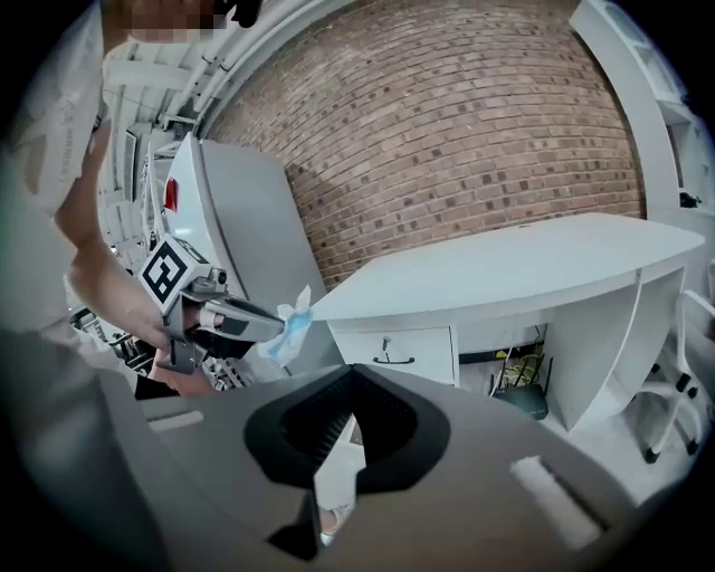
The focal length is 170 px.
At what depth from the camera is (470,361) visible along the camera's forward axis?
81.6 centimetres

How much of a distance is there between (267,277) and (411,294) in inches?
23.14

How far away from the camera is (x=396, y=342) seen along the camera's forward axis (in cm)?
38.6

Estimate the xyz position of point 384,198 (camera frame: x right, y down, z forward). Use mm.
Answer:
(124, -415, 756)

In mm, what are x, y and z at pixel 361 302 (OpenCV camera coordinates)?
(6, 39, 379)

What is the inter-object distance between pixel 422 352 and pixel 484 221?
649 millimetres

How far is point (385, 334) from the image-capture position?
38.9 centimetres

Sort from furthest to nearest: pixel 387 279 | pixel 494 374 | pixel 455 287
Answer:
1. pixel 494 374
2. pixel 387 279
3. pixel 455 287

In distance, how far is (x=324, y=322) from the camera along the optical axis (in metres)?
0.954

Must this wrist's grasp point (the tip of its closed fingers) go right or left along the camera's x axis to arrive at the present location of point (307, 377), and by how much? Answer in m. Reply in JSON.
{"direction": "left", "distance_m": 0.023}

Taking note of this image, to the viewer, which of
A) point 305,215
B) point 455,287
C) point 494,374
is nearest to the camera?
point 455,287

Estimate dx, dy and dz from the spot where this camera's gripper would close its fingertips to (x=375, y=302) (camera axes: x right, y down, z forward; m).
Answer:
(0.043, -0.016, 0.247)

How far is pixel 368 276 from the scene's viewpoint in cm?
57.8

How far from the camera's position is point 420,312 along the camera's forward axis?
26.5 cm

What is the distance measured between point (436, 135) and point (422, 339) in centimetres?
82.0

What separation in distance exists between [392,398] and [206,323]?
0.687 feet

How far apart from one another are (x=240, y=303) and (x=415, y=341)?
34.7cm

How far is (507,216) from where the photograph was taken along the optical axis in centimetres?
57.0

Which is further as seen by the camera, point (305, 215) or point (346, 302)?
point (305, 215)

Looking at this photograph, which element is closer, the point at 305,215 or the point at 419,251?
the point at 419,251

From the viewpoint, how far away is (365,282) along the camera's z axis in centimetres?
52.0

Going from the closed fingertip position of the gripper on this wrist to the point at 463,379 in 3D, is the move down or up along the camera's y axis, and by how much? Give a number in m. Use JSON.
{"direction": "down", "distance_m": 0.449}

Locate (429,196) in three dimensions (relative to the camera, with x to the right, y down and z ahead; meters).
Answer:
(0.317, -0.398, 0.678)

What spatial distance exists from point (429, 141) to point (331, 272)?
0.861 metres

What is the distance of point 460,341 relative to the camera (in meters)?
0.792

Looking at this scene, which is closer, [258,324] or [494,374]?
[258,324]

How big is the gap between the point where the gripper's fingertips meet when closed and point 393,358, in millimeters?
343
